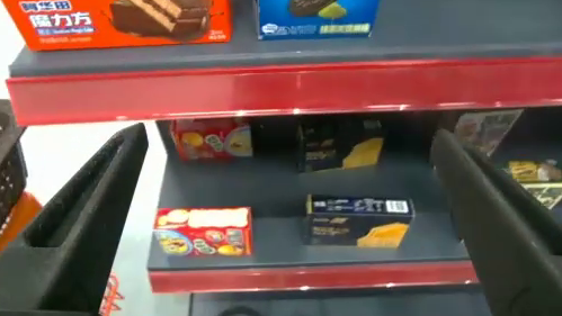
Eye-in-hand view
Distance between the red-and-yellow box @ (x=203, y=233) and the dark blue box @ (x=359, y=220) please 245 mm
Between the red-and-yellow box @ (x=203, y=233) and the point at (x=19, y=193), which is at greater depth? the red-and-yellow box @ (x=203, y=233)
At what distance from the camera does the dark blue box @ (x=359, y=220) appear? 590 mm
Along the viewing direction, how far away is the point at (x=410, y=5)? 342 mm
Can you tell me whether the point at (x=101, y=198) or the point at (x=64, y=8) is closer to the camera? the point at (x=101, y=198)
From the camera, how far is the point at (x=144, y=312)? 963 mm
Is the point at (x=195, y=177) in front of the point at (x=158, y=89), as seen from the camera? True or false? false
